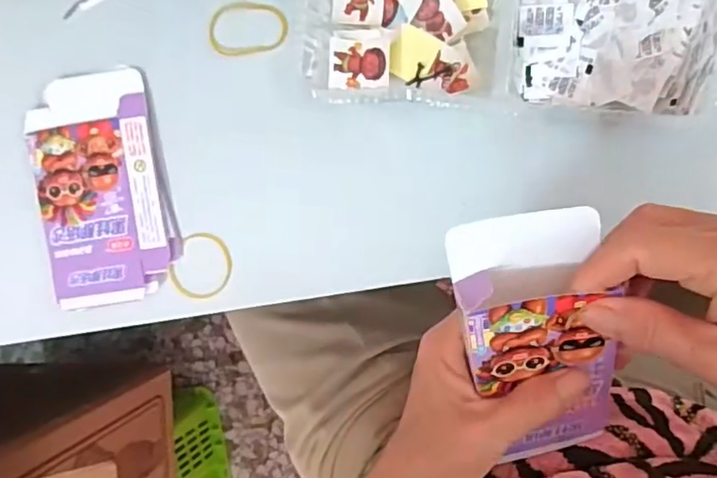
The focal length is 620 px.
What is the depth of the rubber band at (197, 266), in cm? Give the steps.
Endpoints: (202, 231), (202, 301)
Physical size ≈ 4.6 cm
Size in pixels = 301 - 231 = 70 px
Distance = focal length × physical size / size in pixels = 620 × 4.6 / 70 = 40.7 cm
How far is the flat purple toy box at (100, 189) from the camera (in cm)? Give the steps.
Endpoints: (78, 74), (121, 302)
Physical size ≈ 15.3 cm
Size in pixels = √((121 - 78)² + (302 - 74)²) = 232 px
Distance = focal length × physical size / size in pixels = 620 × 15.3 / 232 = 40.9 cm
